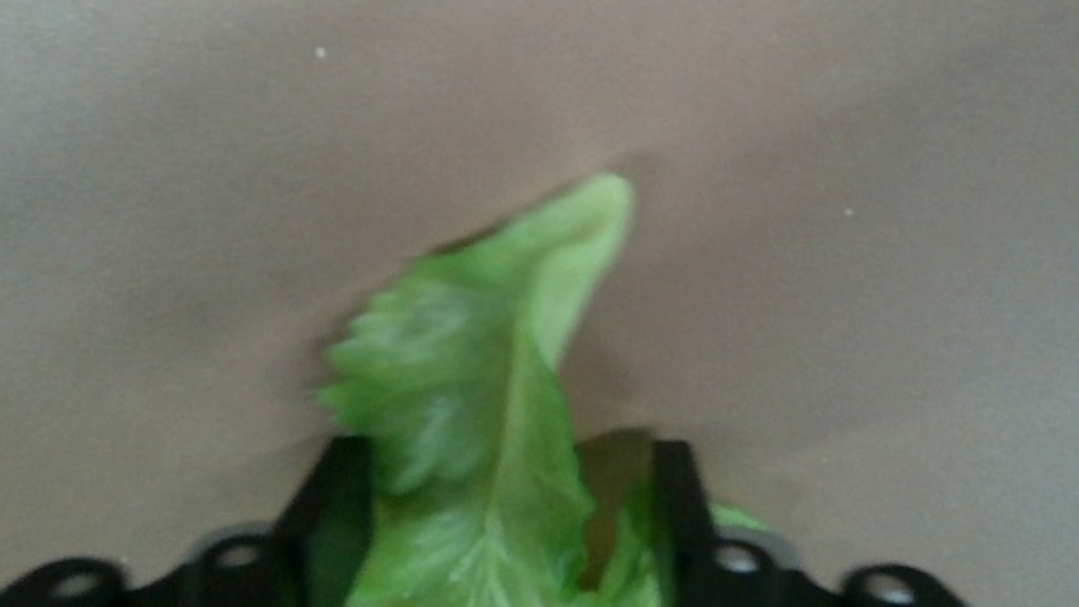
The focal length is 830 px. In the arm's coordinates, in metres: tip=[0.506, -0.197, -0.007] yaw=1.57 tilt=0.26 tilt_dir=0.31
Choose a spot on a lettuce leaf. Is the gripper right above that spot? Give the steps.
Lettuce leaf: at (470, 601)
Spot straight below the gripper: (514, 483)
Gap right in the picture ~ -0.009 m
Gap up in the picture ~ -0.004 m
Picture right, in the arm's axes = (cos(yaw), sin(yaw)) = (cos(1.57), sin(1.57)) = (0.001, 1.000)
Picture up, in the arm's axes = (-sin(yaw), cos(yaw)) = (-1.000, 0.001)
Move = gap right * picture right + gap up * picture up = -0.009 * (0.001, 1.000) + (-0.004) * (-1.000, 0.001) = (0.004, -0.009) m
Goal = tip + move = (0.506, -0.197) + (0.004, -0.009) = (0.510, -0.206) m
Distance to move = sqrt(0.004**2 + (-0.009)**2) = 0.010 m
Lined up (within 0.02 m)? 0.010 < 0.02, so yes
